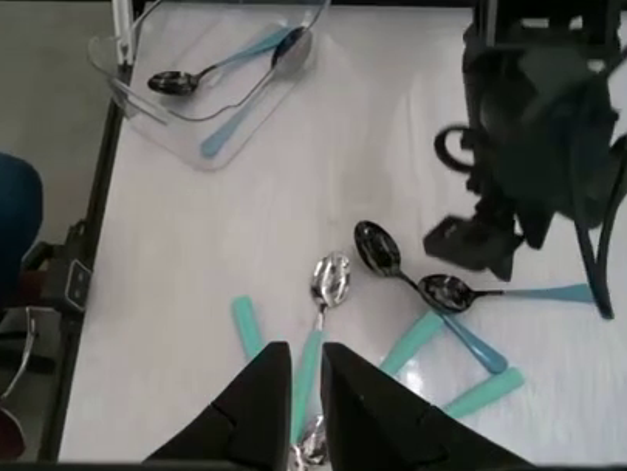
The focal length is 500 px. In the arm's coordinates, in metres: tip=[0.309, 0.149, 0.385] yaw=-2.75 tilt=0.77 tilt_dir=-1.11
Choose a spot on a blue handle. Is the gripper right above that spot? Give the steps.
Blue handle: pixel (488, 355)
Spot straight below the gripper: (297, 461)
Error right in the image ≈ 0.192 m
Error up in the image ≈ 0.099 m
Image right, in the arm's axes = (cos(yaw), sin(yaw)) = (cos(-2.75), sin(-2.75)) = (-0.924, -0.382)
Image up, in the arm's axes = (-sin(yaw), cos(yaw)) = (0.382, -0.924)
Move = error right × image right + error up × image up = 0.192 × (-0.924, -0.382) + 0.099 × (0.382, -0.924) = (-0.140, -0.165) m
New position = tip + move = (0.309, 0.149) + (-0.140, -0.165) = (0.169, -0.016) m
Distance to move = √((-0.140)² + (-0.165)²) = 0.216 m
Lined up (within 0.02 m)? 0.216 ≥ 0.02, so no
